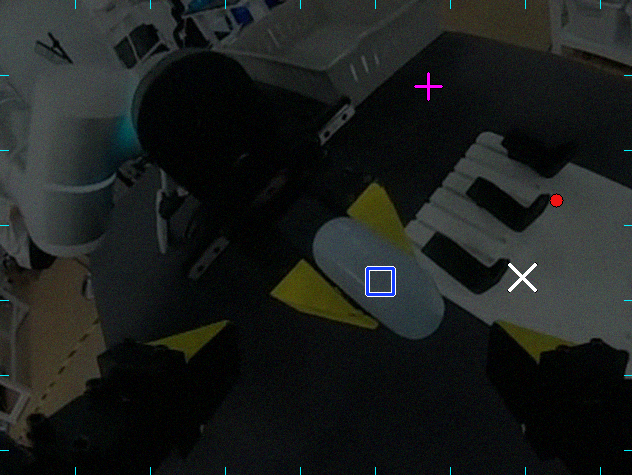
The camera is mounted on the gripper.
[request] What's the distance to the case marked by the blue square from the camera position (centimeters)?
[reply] I'd say 11.1 cm.
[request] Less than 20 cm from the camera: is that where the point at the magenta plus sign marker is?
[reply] no
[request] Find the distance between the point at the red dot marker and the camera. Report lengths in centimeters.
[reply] 22.9 cm or so.
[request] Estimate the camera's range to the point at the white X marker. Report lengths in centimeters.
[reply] Around 21.7 cm.
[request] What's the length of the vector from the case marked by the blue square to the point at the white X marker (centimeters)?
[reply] About 16.4 cm apart.
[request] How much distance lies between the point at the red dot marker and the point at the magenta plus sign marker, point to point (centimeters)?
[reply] Estimated: 22.7 cm.
